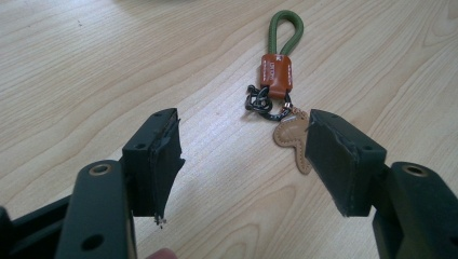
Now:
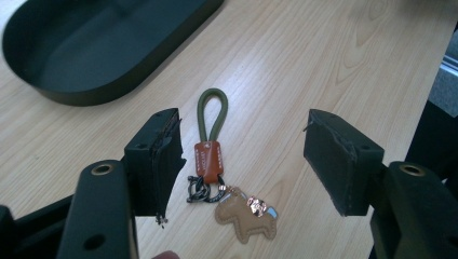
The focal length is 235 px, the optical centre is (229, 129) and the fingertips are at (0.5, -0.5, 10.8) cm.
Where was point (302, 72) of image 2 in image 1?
[386, 26]
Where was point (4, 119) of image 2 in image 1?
out of view
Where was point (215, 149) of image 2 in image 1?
[286, 65]
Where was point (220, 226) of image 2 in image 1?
[278, 148]
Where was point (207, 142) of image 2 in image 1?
[279, 56]
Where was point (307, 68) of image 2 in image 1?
[391, 24]
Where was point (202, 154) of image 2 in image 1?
[271, 65]
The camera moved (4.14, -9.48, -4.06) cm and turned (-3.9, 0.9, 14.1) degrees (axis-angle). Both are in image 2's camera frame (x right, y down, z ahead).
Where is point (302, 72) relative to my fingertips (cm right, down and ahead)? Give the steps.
Match in image 1: (386, 26)
Lens distortion: small
Corrected for the turn = (386, 26) rotated by (3.9, -0.9, -14.1) degrees = (354, -29)
Parallax in y = -29 - 72 = -101 px
Pixels from centre = -29 - 129 = -158 px
Depth = (focal length * move down - pixels from centre * move ahead) / parallax = (235 * (-9.48) - (-158) * (-4.06)) / (-101) = (-2227.8 - 641.48) / (-101) = -2869.28 / (-101) = 28.4 cm
Right of the camera ~ 9.0 cm
Down from the camera ~ -6.9 cm
Offset = (right, down, depth) - fingertips = (9.0, -6.9, 28.4) - (0.5, -0.5, 10.8) = (8.5, -6.4, 17.6) cm
If I closed now, would that point be between the fingertips? no
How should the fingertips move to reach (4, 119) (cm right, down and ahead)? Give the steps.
Match in image 1: out of view, so can't triangulate
Depth ~ 23.9 cm
Right of the camera = (x - centre x) * depth / focal length = (4 - 229) * 23.9 / 235 = -22.9 cm
Down from the camera = (y - centre y) * depth / focal length = (119 - 129) * 23.9 / 235 = -1.0 cm
Offset = (right, down, depth) - fingertips = (-22.9, -1.0, 23.9) - (0.5, -0.5, 10.8) = (-23.4, -0.5, 13.1) cm
If I closed now, would that point be between the fingertips? no
